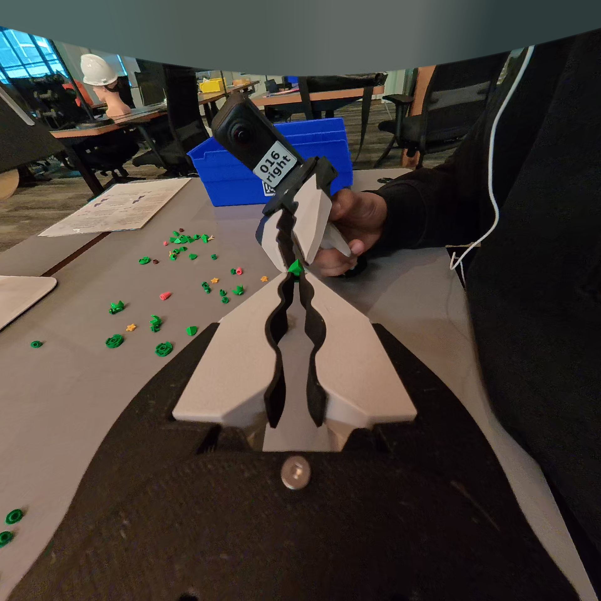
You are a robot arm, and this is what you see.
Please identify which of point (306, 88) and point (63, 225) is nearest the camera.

point (63, 225)

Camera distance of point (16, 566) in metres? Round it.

about 0.15 meters

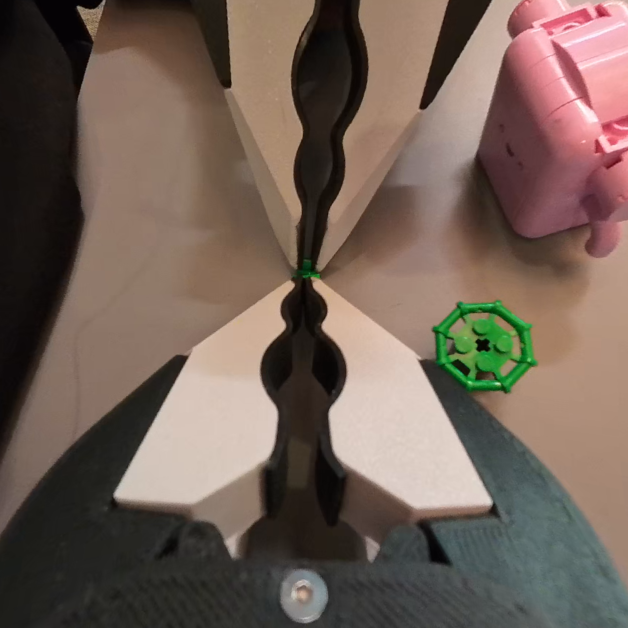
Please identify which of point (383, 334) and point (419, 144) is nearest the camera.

point (383, 334)

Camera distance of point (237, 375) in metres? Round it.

about 0.09 meters

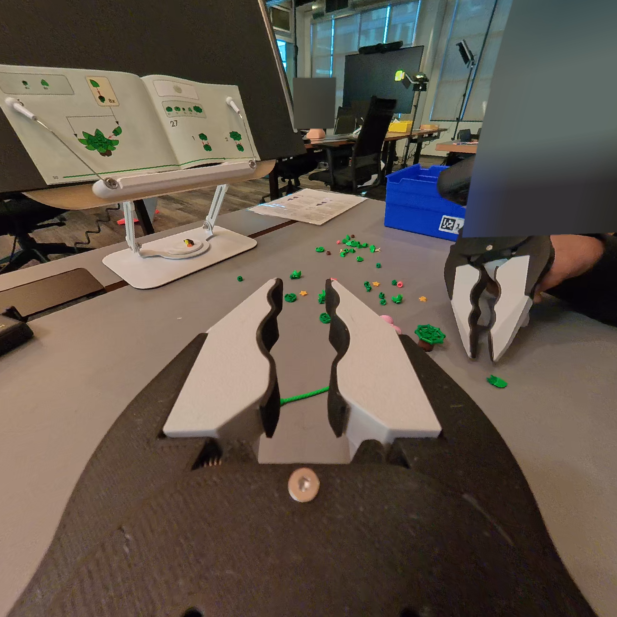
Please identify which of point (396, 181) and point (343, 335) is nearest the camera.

point (343, 335)

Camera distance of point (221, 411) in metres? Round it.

about 0.07 meters

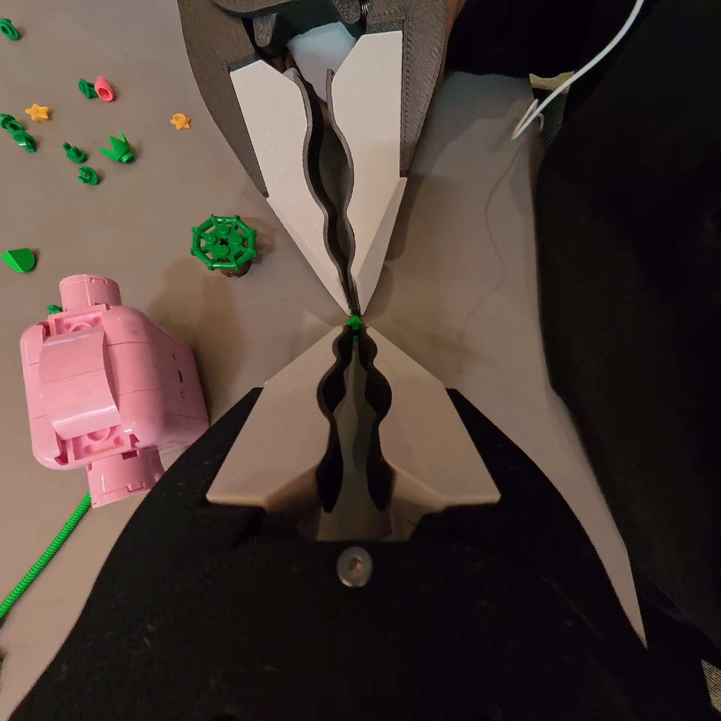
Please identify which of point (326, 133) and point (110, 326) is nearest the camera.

point (110, 326)

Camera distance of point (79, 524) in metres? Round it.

about 0.12 meters

